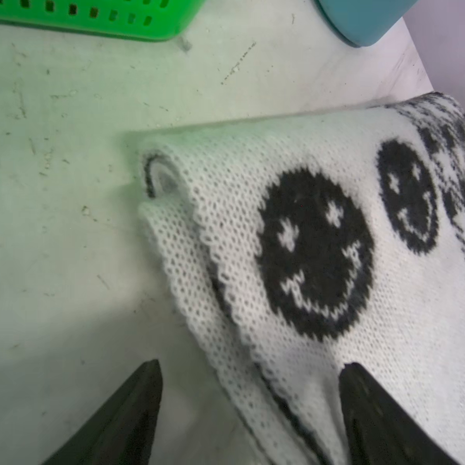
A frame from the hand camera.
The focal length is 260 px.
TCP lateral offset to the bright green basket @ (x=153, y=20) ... 0.050 meters to the left
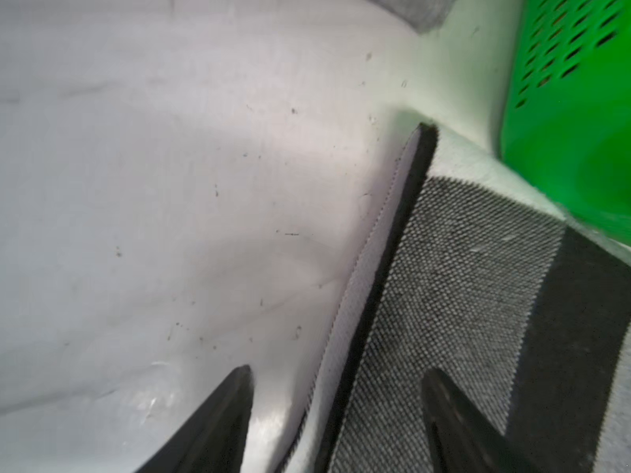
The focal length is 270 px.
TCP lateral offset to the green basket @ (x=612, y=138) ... 0.100 meters to the right
